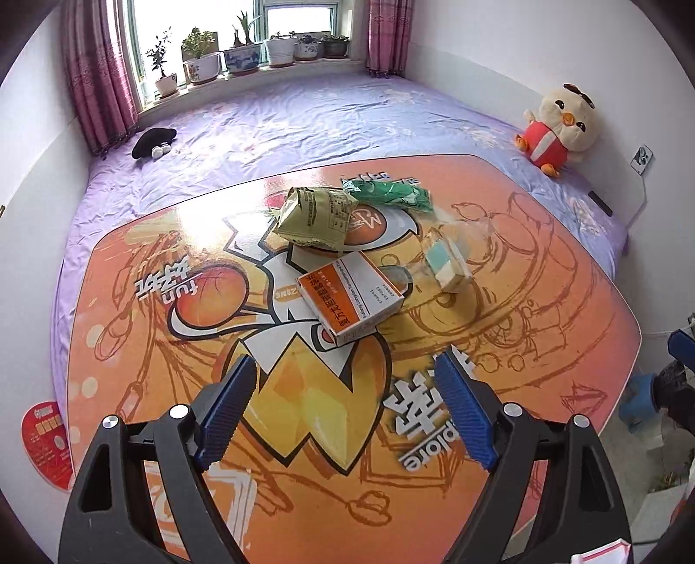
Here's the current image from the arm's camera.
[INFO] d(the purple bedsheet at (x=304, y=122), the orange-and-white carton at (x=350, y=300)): 1091 mm
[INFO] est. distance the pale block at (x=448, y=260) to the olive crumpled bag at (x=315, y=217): 95 mm
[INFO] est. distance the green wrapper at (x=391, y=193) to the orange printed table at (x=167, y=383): 249 mm
